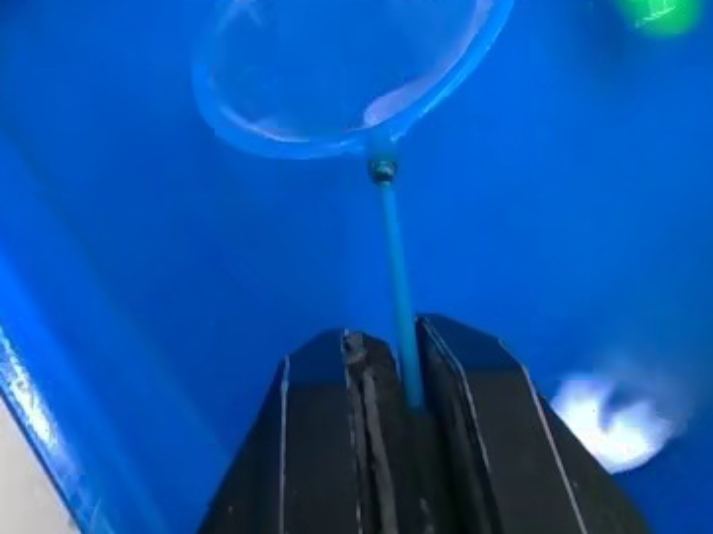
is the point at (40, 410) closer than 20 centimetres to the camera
yes

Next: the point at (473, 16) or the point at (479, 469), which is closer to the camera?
the point at (479, 469)

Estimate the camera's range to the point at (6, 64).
19.4 centimetres

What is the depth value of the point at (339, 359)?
8.0 centimetres

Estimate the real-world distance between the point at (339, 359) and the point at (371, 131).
7.1 centimetres

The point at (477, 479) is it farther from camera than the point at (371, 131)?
no

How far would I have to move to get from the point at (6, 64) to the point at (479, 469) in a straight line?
17.7 centimetres

